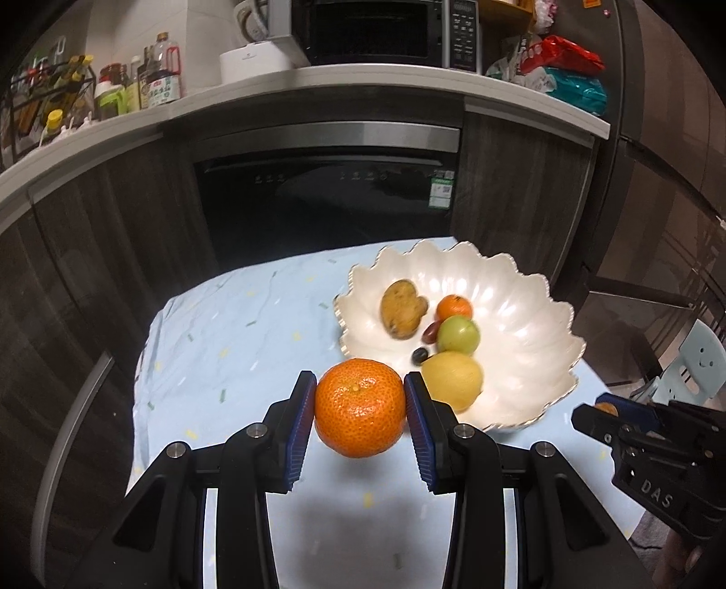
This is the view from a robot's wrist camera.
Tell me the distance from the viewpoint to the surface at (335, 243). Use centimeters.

It's roughly 63 cm from the lens.

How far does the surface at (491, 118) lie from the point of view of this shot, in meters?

Roughly 0.39 m.

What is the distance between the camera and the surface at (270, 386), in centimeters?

Somewhere near 29 cm.

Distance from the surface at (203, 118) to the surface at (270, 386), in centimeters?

The distance is about 57 cm.

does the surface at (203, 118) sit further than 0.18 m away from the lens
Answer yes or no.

Yes.

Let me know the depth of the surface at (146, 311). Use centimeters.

It's roughly 48 cm from the lens.

